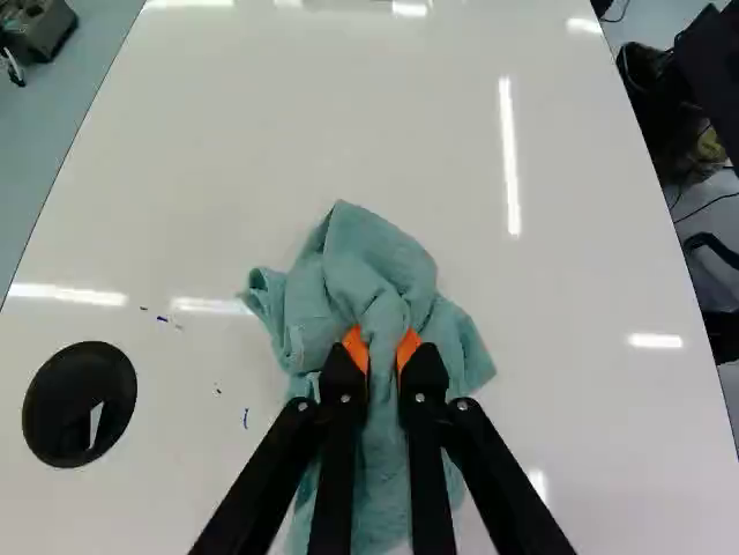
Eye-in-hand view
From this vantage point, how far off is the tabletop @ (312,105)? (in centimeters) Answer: Roughly 28.8 centimeters.
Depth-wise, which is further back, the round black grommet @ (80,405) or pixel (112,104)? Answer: Pixel (112,104) sits farther back.
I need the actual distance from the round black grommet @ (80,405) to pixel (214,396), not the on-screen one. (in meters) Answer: roughly 0.098 meters
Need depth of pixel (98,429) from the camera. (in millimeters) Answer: Estimated at 192 millimeters.
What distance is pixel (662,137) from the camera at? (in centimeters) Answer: Around 99.9 centimeters.
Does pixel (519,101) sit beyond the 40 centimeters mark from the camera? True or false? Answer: false
